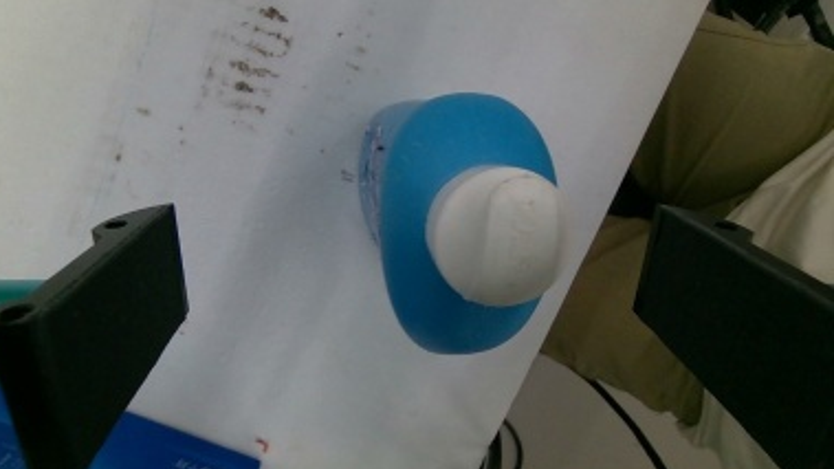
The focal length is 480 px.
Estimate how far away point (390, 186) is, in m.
0.133
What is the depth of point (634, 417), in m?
1.084
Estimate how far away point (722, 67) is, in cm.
41.9
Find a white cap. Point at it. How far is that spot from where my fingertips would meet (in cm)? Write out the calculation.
Where the fingertips would meet: pixel (408, 243), depth ≈ 11.4 cm
White cap: pixel (491, 221), depth ≈ 10.1 cm
Ahead = object depth − fingertip depth = 10.1 − 11.4 = -1.3 cm
Right of the fingertips ≈ 1.7 cm
Down from the fingertips ≈ -0.5 cm
Straight-line distance = √(ahead² + right² + down²) = √((-1.3)² + 1.7² + (-0.5)²) = 2.2 cm
